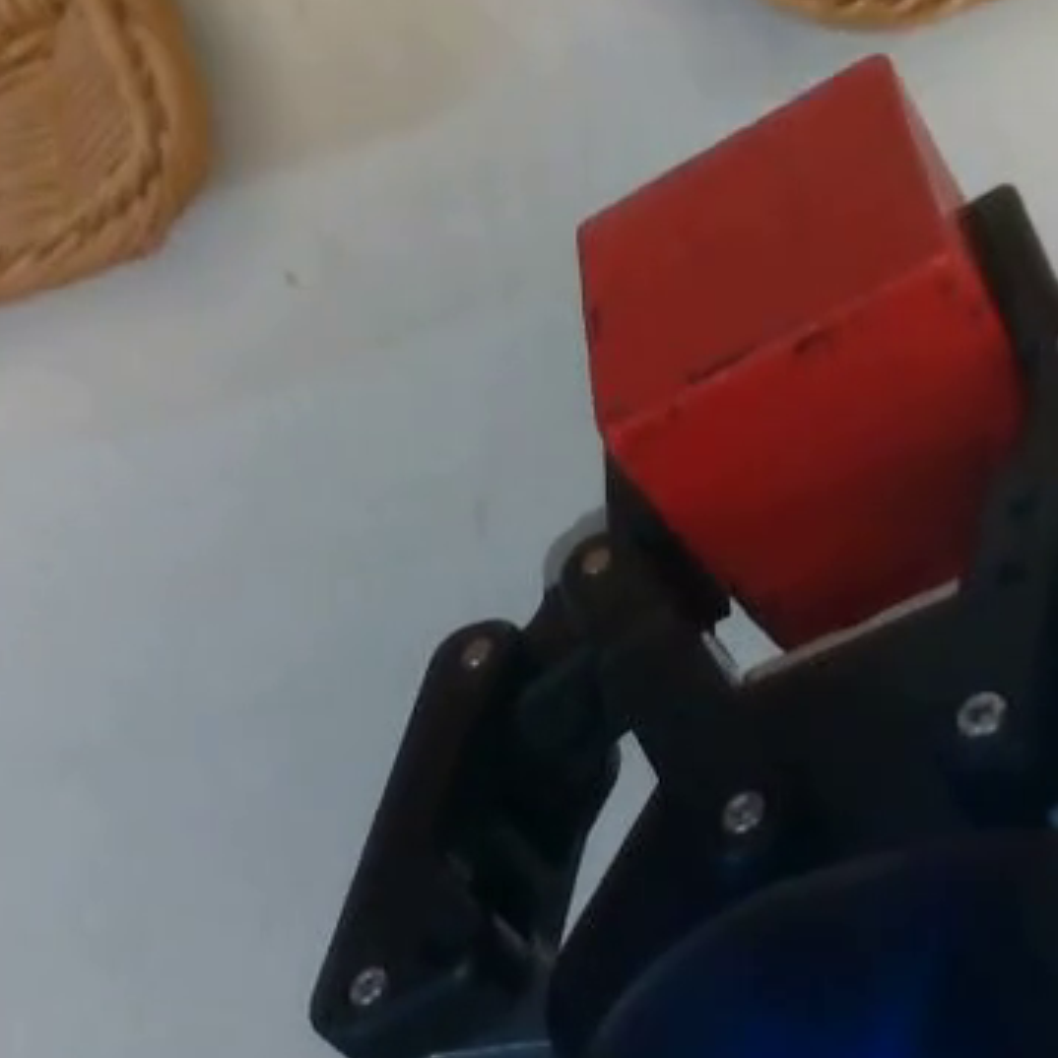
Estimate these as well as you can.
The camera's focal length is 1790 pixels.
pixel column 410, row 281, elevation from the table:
0 inches
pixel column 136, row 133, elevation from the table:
3 inches
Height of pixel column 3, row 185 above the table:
2 inches
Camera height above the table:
16 inches
